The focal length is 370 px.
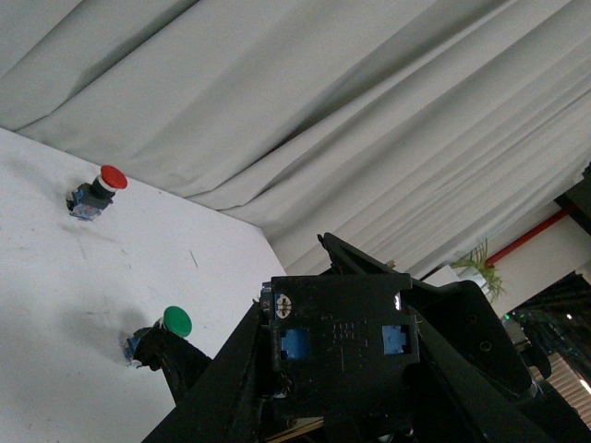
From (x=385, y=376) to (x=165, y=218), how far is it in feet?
2.129

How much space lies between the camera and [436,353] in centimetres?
7.8

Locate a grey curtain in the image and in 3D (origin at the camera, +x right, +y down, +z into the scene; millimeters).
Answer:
(324,112), at (57, -231, 740)

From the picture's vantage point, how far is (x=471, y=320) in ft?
0.586

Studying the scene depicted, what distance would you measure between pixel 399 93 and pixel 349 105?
130mm

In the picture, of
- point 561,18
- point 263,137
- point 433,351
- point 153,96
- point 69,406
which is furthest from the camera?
point 561,18

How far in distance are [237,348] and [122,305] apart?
1.427ft

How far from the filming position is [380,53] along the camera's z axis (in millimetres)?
668

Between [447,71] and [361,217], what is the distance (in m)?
0.549

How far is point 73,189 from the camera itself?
0.511 meters

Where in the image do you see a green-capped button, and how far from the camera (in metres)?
[178, 320], 0.411 metres

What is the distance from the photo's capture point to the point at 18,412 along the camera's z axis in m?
0.294

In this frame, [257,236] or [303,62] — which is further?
[257,236]

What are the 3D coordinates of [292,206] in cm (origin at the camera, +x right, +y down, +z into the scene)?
(-1.0, -5.6, 100.1)

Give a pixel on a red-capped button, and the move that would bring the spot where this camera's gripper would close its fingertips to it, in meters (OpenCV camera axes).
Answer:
(96, 188), offset (-0.265, -0.070, 0.368)

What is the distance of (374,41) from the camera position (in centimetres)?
62.5

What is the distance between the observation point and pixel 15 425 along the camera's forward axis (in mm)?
287

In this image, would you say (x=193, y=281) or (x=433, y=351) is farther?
(x=193, y=281)

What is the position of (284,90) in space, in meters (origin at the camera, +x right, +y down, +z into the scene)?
(-0.019, -0.235, 0.634)

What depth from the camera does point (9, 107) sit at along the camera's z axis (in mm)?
445
